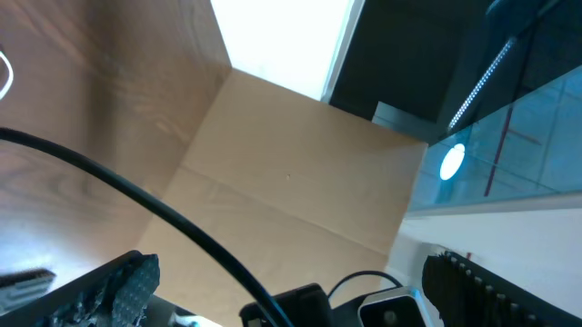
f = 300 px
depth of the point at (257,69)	104 centimetres
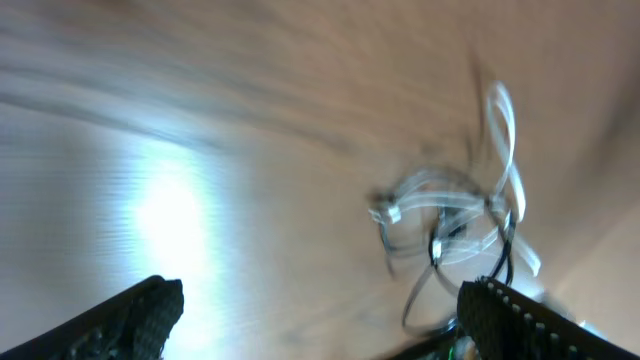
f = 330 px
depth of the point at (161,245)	19 centimetres
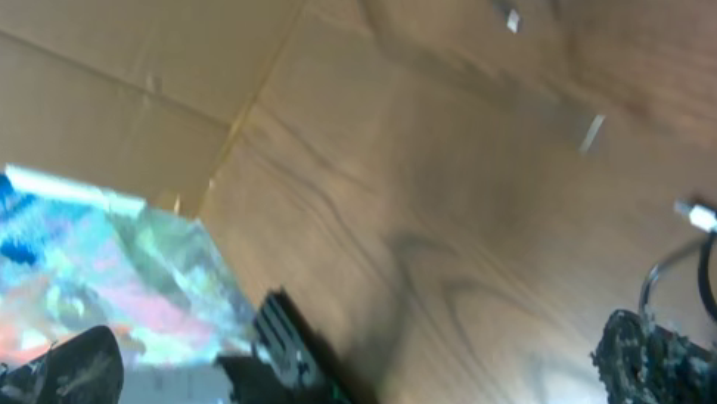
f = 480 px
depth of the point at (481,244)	48 centimetres
